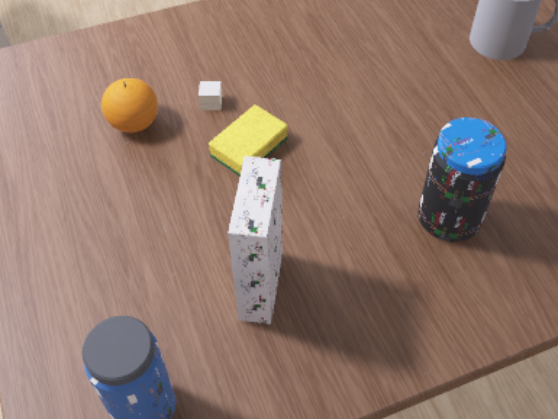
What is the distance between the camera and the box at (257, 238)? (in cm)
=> I'd estimate 66.8cm.
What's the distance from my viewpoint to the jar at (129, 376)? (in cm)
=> It's roughly 62.2cm from the lens.
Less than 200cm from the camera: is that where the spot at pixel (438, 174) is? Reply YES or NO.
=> YES
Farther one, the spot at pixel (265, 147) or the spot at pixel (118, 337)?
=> The spot at pixel (265, 147), it's more distant.
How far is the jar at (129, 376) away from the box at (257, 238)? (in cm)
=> Estimated: 16.5cm.
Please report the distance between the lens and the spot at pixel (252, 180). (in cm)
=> About 70.3cm from the camera.
